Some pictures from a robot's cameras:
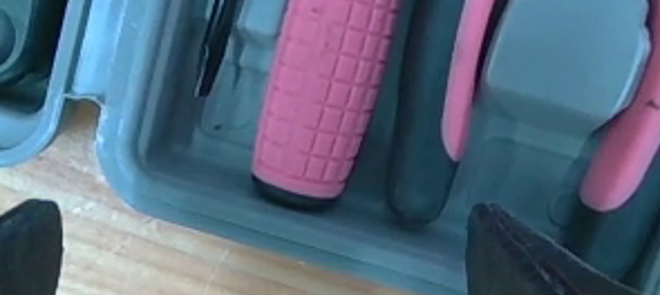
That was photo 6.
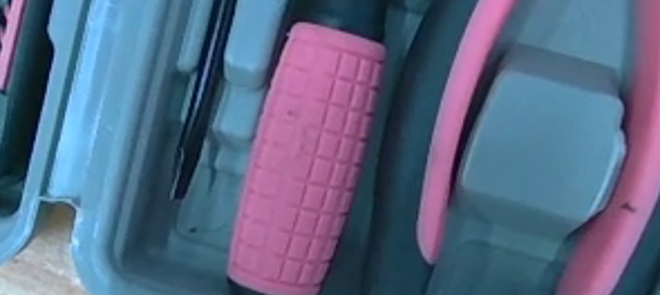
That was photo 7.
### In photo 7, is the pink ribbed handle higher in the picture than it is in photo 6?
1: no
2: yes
1

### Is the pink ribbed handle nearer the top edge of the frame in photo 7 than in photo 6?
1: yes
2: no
2

